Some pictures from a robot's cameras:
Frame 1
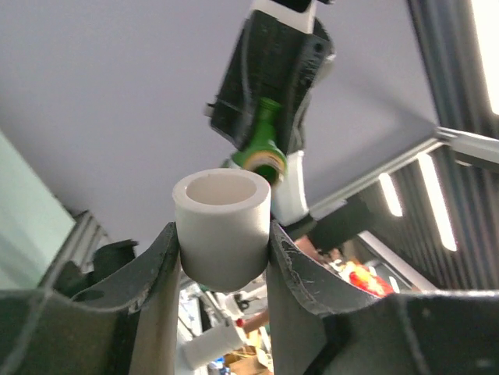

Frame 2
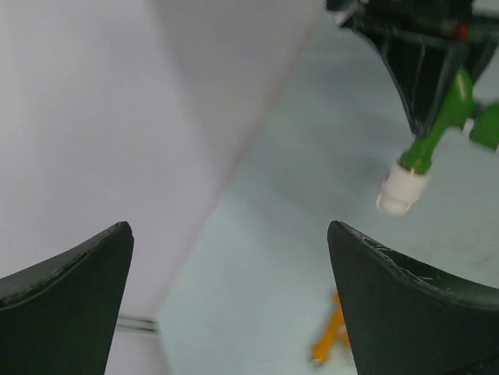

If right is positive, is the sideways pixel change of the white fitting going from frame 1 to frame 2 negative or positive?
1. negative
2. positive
2.
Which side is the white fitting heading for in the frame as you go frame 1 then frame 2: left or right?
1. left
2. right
2.
